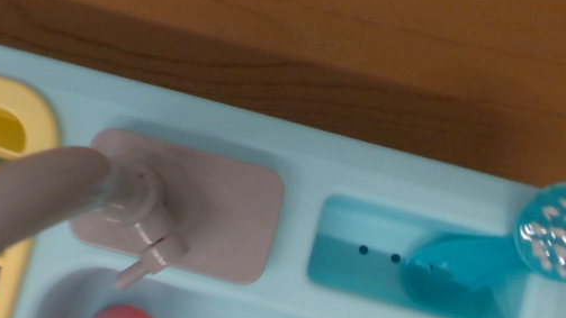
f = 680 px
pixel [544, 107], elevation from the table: 0.00 m
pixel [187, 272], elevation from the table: 0.11 m
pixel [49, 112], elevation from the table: 0.11 m
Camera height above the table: 0.40 m
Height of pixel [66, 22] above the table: 0.00 m
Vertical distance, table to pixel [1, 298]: 0.11 m
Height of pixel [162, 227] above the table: 0.15 m
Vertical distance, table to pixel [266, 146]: 0.10 m
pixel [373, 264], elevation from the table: 0.06 m
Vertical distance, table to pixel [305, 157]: 0.10 m
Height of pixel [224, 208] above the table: 0.12 m
